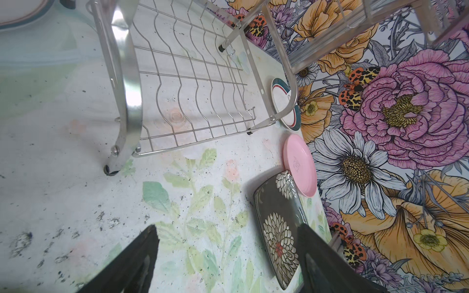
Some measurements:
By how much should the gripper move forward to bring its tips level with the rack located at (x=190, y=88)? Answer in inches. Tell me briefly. Still 11.1 inches.
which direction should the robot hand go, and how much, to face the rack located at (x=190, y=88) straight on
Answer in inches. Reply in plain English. 3.2 inches to the left and 1.0 inches up in the gripper's frame.
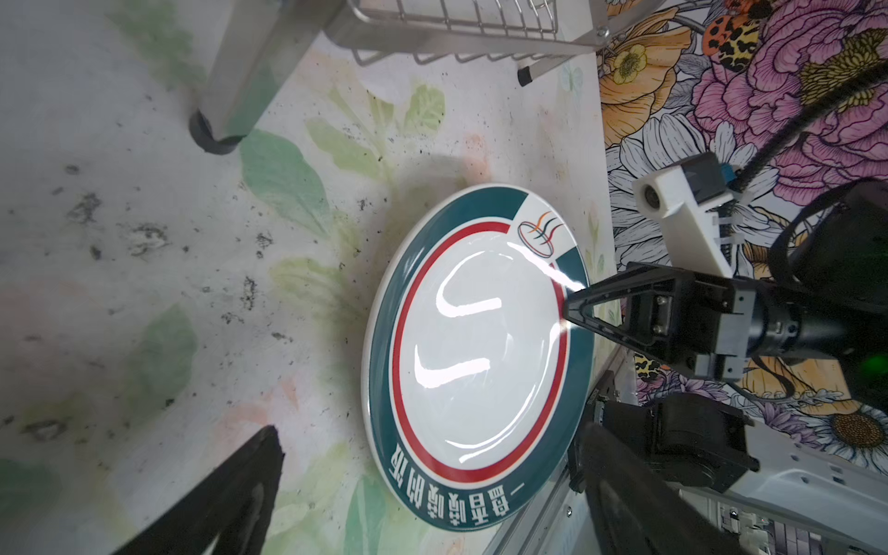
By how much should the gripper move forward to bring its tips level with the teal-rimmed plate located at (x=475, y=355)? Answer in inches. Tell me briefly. Still 4.2 inches.
